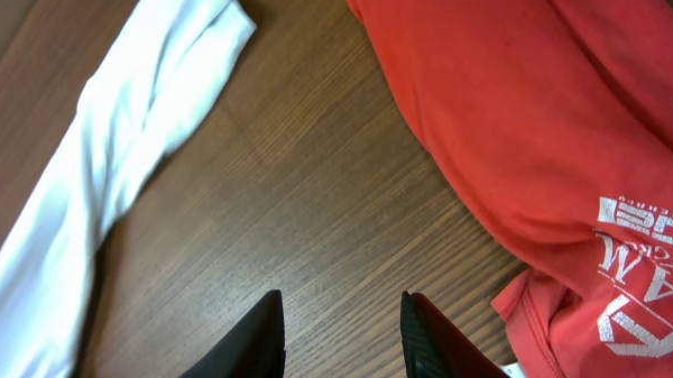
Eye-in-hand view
### How much lateral travel brings the tool tip in line with the white cloth at [154, 86]? [millimeters]
Left by 189 millimetres

### How far does the red T-shirt at [547, 71] sit to either side of the jaws? [millimeters]
Right by 117 millimetres

### Where does the white cloth at [154, 86] lie vertically with respect to the gripper's line of approach, according to the wrist camera? [millimeters]
Up by 5 millimetres

### how far till the fingertips are even with the red T-shirt at [547, 71]
[millimeters]
151 millimetres

### find the forward offset of the white cloth at [154, 86] from the fingertips along the tool axis
[millimeters]
274 millimetres

